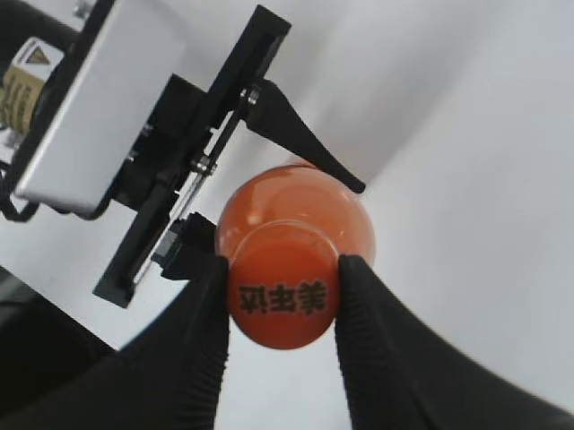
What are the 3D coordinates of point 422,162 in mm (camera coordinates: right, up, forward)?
(103, 27, 338)

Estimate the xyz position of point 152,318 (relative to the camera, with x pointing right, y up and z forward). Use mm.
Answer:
(-115, -101, 371)

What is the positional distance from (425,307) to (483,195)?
0.321 ft

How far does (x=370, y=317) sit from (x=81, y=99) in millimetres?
101

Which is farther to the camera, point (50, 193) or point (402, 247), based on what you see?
point (402, 247)

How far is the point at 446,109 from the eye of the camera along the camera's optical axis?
332 mm

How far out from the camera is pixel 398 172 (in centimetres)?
34.0

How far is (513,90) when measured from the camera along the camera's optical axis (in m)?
0.325

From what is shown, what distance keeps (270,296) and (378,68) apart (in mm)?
265

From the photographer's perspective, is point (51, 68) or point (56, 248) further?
point (56, 248)

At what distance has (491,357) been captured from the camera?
13.68 inches

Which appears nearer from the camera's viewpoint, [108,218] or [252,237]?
[252,237]

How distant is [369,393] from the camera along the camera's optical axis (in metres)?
0.082

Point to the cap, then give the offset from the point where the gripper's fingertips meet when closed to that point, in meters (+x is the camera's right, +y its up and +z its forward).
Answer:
[282, 300], offset (-0.001, 0.000, -0.010)

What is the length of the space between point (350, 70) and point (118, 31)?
23.6 cm

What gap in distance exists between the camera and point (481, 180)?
33.5cm

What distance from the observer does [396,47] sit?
0.331 meters

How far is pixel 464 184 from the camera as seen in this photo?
1.103 feet
